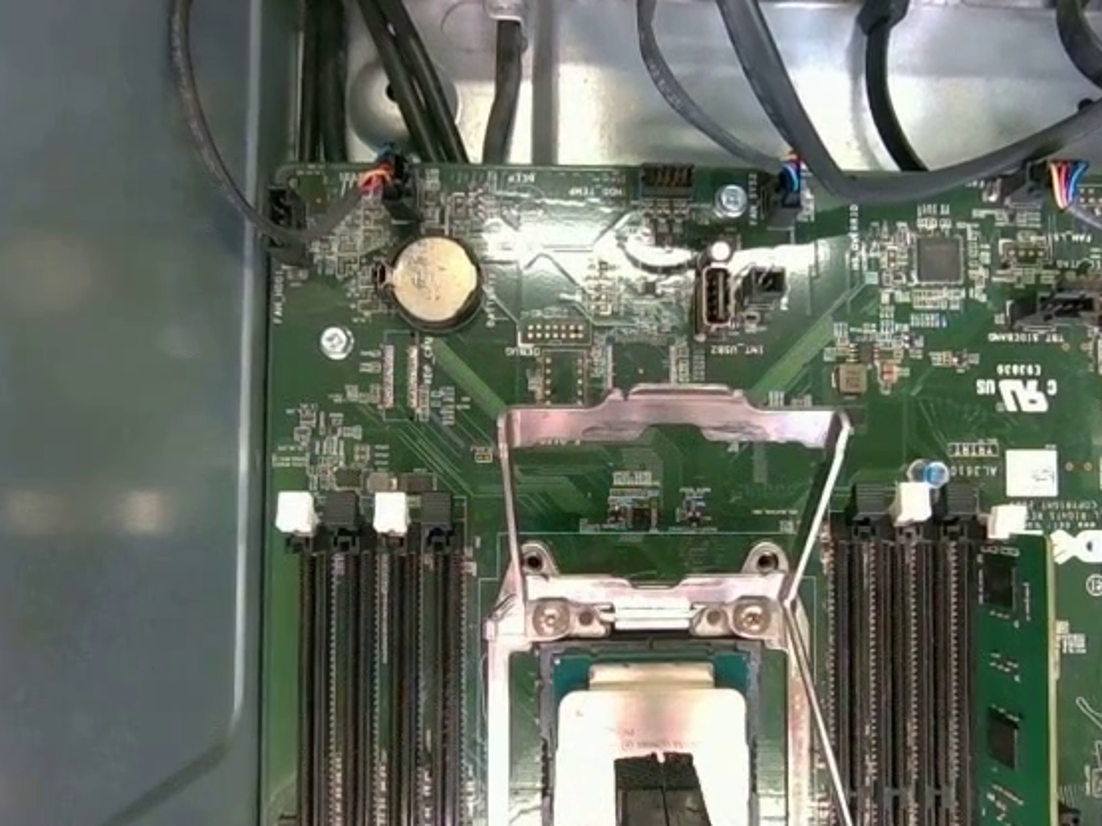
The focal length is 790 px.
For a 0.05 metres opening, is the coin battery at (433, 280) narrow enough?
Yes.
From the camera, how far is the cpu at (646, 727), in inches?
7.0
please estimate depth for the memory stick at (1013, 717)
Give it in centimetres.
16.9
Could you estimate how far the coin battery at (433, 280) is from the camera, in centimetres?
18.2
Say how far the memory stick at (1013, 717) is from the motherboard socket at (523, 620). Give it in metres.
0.110
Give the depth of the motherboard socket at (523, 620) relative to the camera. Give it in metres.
0.183
